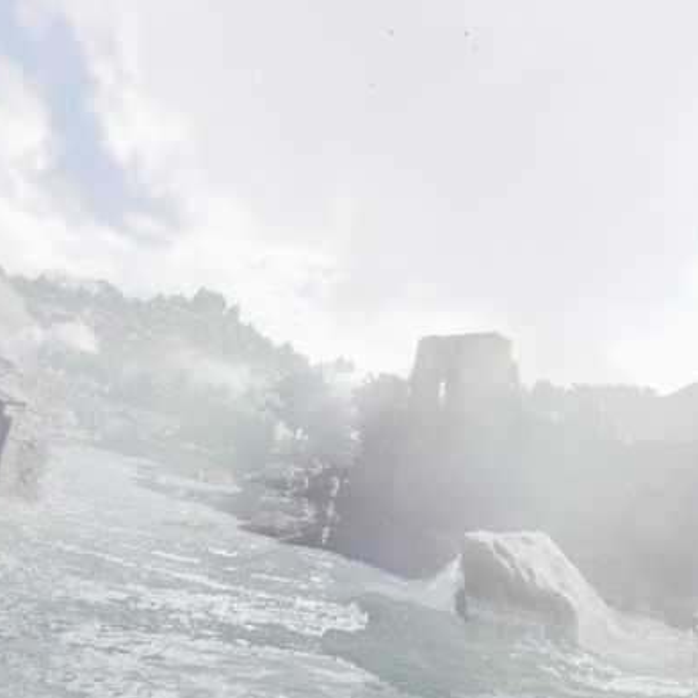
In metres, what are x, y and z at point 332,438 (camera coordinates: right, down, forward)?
(-1.52, 11.58, 71.63)

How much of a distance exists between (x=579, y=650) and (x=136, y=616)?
10.7m

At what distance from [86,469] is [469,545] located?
31.4 m

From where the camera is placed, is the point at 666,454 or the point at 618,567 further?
the point at 666,454

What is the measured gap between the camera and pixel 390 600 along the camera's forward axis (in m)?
13.3

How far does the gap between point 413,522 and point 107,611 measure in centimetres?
2135

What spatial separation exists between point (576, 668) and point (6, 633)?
481 inches

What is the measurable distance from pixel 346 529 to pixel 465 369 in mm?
11384

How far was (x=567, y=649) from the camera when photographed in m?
13.5

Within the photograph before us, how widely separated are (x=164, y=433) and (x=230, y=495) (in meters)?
41.3

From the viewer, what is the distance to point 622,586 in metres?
19.2

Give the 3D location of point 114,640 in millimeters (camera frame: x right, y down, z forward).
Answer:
(-4347, 5639, 11526)

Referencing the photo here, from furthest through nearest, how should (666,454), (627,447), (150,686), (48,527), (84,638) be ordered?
1. (627,447)
2. (666,454)
3. (48,527)
4. (84,638)
5. (150,686)

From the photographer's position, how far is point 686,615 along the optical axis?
15.6 metres

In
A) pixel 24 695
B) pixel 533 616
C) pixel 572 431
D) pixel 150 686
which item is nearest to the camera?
pixel 24 695

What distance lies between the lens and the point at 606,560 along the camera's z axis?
21.2 m

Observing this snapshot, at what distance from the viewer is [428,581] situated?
71.3 ft

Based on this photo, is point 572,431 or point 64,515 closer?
point 64,515

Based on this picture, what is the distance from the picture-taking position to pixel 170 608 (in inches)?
569

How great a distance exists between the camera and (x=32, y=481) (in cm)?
2778

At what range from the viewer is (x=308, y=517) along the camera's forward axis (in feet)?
114

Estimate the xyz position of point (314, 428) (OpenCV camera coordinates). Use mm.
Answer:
(-3747, 10392, 72992)

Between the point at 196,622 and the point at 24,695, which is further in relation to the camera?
the point at 196,622
